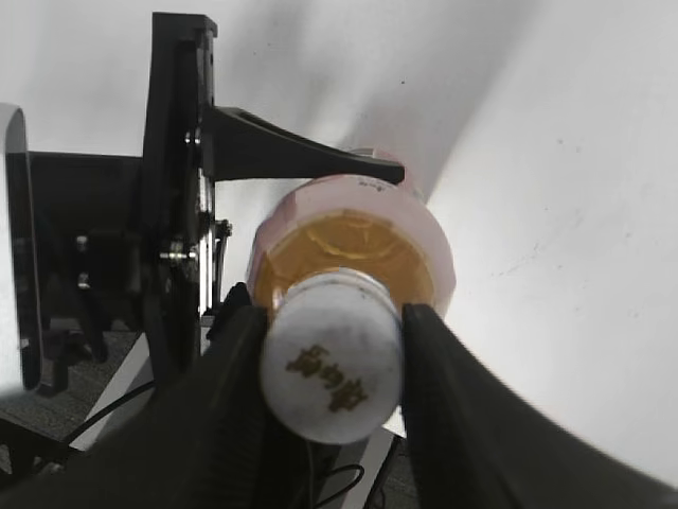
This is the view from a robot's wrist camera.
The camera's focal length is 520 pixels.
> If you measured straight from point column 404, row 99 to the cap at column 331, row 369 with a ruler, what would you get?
~22.5 cm
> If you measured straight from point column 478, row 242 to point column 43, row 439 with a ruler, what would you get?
~38.6 cm
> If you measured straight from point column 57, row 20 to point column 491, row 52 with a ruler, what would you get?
~25.5 cm
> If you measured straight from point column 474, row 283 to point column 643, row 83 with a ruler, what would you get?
~14.0 cm
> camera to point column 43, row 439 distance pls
~43.3 cm
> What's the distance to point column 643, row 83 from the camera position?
~27.4 cm
